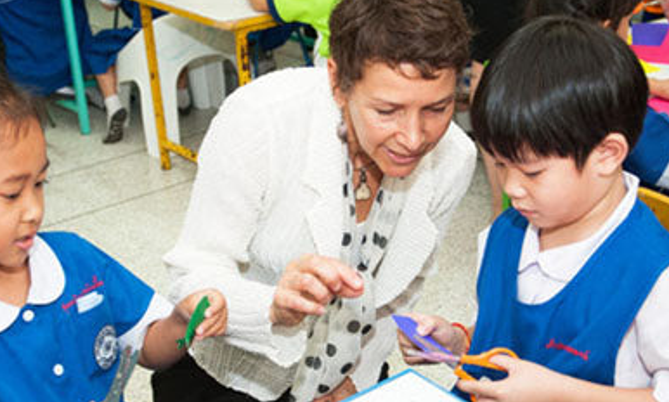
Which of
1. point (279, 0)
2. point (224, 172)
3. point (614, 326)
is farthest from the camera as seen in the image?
point (279, 0)

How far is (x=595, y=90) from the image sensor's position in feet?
4.09

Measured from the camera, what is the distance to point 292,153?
152 centimetres

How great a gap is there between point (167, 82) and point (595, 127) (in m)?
2.87

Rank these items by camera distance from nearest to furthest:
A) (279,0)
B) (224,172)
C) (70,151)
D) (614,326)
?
(614,326), (224,172), (279,0), (70,151)

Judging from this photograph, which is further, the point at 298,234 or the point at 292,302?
the point at 298,234

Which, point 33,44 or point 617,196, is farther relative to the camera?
point 33,44

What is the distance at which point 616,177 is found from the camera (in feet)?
4.26

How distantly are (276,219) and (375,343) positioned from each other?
335mm

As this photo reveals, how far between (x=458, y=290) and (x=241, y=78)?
1.28 m

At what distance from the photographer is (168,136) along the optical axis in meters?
3.97

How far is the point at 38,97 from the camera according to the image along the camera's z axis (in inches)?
53.5

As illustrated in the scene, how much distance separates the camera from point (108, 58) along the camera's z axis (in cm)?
416

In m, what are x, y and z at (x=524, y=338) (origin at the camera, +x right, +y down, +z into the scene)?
(0.28, 0.20, 1.33)

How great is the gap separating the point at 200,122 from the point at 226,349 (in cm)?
289

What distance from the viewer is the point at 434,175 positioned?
1.63 metres

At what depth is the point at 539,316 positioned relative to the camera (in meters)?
1.29

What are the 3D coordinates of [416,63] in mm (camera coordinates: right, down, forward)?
(122, -204, 1337)

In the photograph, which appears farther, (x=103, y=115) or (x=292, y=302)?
(x=103, y=115)

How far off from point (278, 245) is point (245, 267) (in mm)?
137

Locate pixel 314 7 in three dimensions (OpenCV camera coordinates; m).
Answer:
(-0.07, -0.72, 3.35)

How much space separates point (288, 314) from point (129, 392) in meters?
1.09

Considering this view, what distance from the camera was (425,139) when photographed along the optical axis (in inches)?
54.9
